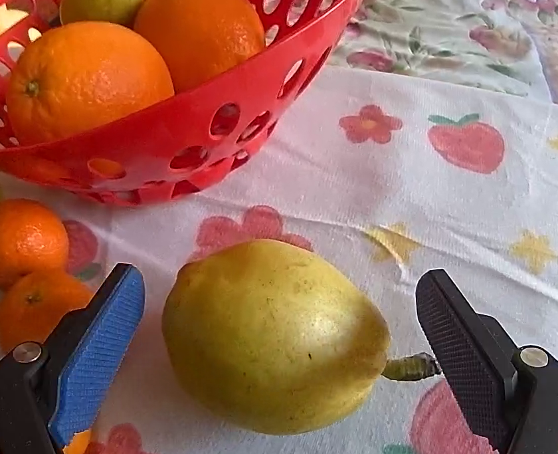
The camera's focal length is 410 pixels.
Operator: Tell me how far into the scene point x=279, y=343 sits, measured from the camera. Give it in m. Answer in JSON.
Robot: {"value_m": 0.104}
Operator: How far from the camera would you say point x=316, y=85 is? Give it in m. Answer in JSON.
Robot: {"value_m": 0.256}
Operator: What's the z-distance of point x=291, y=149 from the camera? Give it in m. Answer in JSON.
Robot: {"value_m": 0.223}
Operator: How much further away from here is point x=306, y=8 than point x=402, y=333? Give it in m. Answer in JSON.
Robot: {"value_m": 0.059}
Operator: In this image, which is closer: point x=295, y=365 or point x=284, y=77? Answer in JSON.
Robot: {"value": "point x=295, y=365"}
